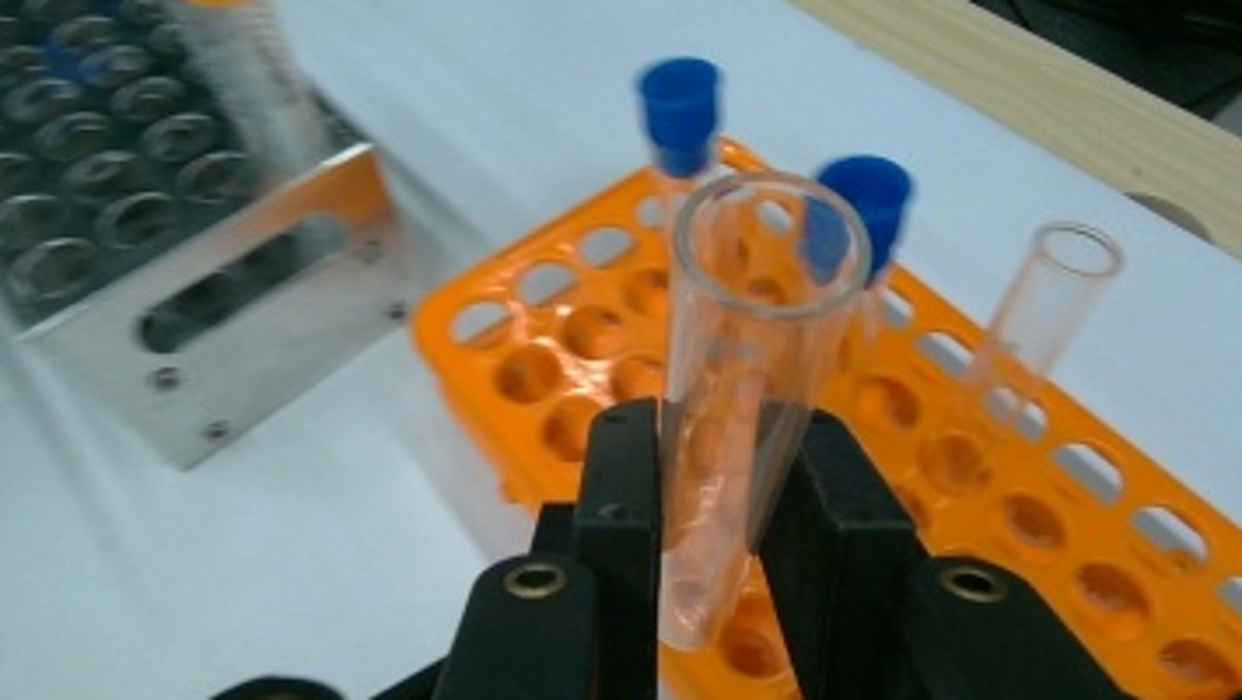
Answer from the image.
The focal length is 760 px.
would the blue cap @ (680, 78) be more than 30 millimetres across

nope

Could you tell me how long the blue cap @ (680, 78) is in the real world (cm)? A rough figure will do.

That's around 2 centimetres.

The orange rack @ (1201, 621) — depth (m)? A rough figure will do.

About 0.17 metres from the camera.

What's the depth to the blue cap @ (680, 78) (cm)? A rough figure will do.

That's 15 centimetres.

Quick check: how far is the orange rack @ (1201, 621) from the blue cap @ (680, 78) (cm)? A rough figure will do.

approx 16 centimetres

